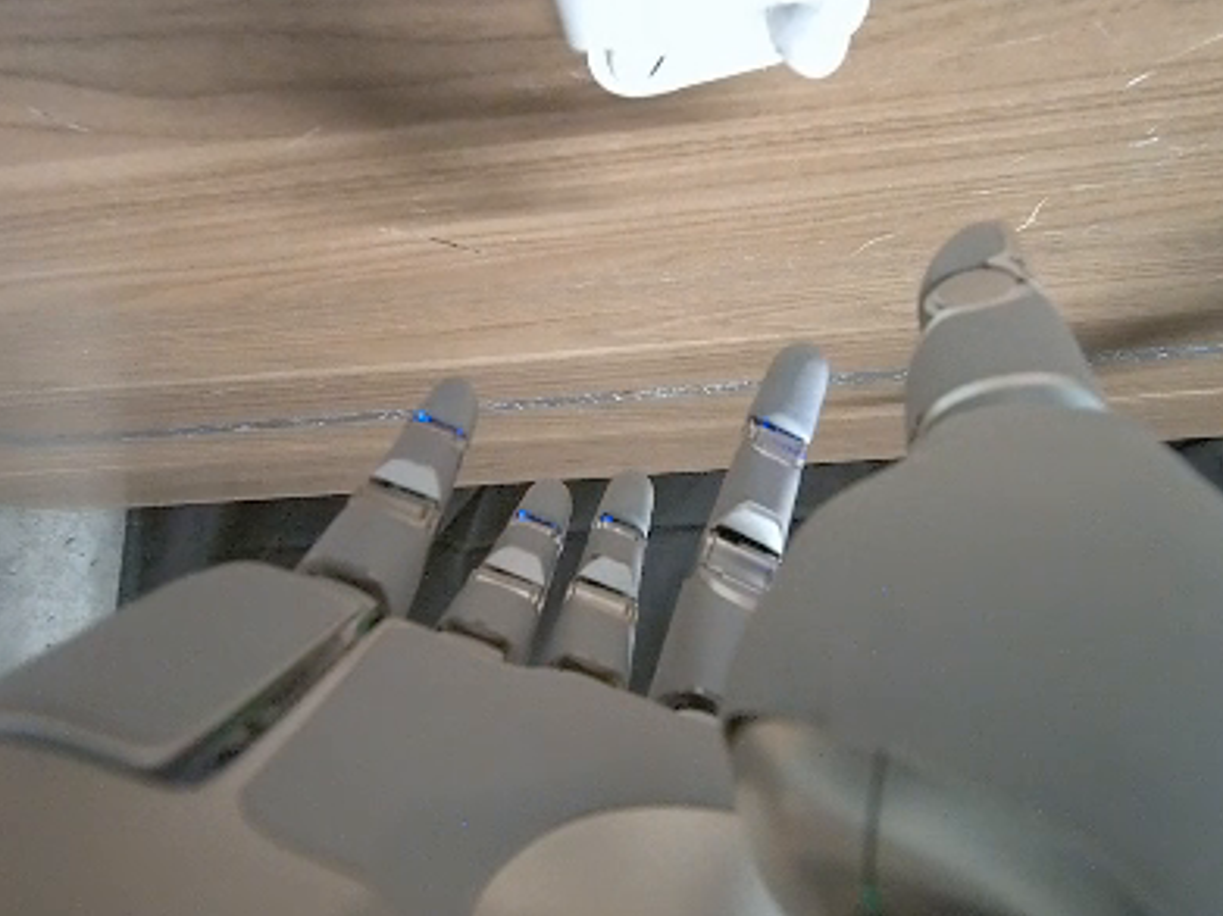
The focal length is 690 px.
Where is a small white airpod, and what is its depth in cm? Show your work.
Pixel: (692, 10)
Opposite edges: (561, 15), (861, 15)
Size in pixels = 861 - 561 = 300 px
Actual size ≈ 6.2 cm
Depth = focal length · actual size / size in pixels = 690 · 6.2 / 300 = 14.3 cm
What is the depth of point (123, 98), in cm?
18.2
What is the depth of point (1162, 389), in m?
0.492
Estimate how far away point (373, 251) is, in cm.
26.1
